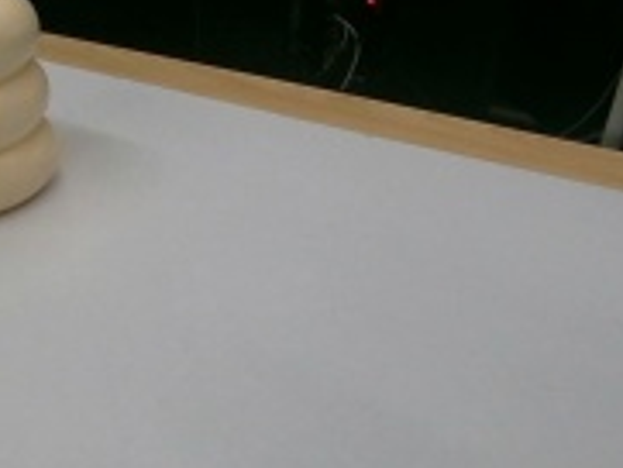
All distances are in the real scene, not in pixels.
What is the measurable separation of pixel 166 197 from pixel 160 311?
96 mm

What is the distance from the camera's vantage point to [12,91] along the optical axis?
1.128 ft

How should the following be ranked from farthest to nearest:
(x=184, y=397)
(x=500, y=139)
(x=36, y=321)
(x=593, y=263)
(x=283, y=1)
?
(x=283, y=1), (x=500, y=139), (x=593, y=263), (x=36, y=321), (x=184, y=397)

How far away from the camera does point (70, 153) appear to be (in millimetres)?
424

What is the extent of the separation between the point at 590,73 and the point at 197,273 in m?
1.515

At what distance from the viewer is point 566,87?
1.709m

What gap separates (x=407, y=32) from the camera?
6.395 ft

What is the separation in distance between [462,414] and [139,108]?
1.015ft

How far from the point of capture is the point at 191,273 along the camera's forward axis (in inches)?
12.87

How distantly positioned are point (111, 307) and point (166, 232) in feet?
0.205

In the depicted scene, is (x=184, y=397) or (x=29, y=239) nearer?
(x=184, y=397)

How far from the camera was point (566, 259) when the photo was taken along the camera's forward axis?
34.5 centimetres

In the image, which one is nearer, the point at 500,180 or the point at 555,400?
the point at 555,400

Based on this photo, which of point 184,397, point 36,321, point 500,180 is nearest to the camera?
point 184,397

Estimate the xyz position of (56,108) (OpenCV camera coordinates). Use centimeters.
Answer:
(-16.6, -8.2, 47.8)

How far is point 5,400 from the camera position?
255mm

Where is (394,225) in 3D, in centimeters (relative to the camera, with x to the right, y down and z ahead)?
(3.8, -0.3, 36.8)

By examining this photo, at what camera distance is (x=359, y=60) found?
2016 mm

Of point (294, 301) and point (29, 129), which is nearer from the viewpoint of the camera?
point (294, 301)

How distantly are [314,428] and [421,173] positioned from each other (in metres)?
0.197

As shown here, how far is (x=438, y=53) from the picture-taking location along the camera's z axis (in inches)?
71.17

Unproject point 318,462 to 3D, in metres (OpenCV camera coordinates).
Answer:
(0.002, 0.074, 0.239)

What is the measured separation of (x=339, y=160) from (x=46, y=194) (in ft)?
0.527
